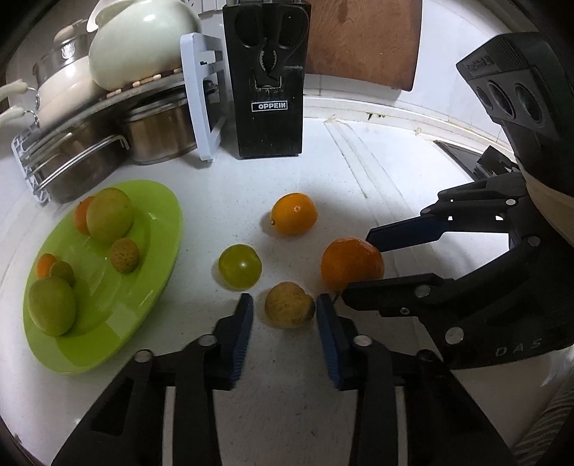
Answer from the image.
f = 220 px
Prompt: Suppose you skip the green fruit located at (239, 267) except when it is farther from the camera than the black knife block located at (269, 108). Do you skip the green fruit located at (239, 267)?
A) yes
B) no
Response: A) yes

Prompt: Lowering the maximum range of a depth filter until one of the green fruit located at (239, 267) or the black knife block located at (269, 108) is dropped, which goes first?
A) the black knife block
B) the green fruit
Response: A) the black knife block

